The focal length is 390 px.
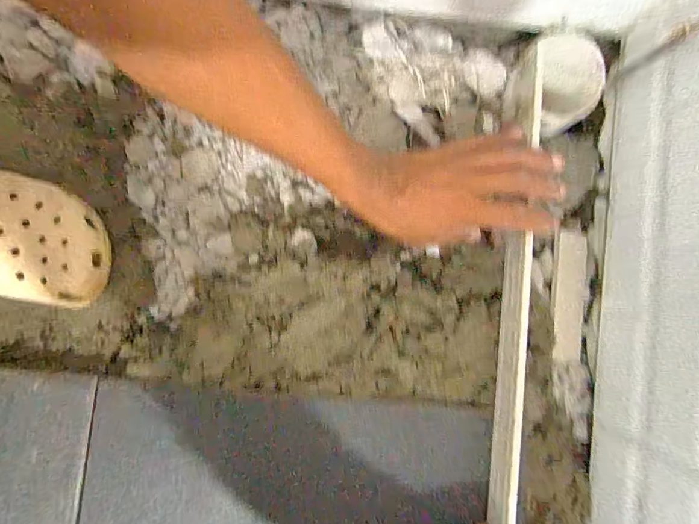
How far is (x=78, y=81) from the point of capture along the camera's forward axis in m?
0.412

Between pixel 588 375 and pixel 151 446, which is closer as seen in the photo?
pixel 151 446

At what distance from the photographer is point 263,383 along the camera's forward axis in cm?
35.9

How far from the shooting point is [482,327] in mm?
374

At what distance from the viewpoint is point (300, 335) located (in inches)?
14.40

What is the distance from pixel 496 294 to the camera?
0.384 m

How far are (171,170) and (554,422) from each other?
0.474 meters

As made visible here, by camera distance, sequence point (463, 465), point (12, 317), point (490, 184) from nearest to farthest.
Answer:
point (490, 184), point (463, 465), point (12, 317)

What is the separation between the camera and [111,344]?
37.6 centimetres

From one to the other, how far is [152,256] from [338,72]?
280mm

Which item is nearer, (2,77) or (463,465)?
(463,465)

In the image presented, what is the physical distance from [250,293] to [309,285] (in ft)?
0.193

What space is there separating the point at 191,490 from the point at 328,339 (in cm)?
18.1

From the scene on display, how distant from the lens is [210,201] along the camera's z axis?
15.94 inches

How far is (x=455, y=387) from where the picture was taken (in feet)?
1.207

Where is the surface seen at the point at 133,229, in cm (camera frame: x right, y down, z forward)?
(-22.4, -3.3, 39.9)

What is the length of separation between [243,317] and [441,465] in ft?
0.747

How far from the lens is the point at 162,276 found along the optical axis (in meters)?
0.399

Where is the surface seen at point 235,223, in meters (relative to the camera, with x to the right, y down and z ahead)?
(-0.119, -0.041, 0.402)

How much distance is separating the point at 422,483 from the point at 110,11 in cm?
40.2

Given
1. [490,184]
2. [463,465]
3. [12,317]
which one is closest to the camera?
[490,184]

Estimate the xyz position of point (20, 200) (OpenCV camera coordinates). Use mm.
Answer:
(-299, -56, 351)

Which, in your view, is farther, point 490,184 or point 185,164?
point 185,164
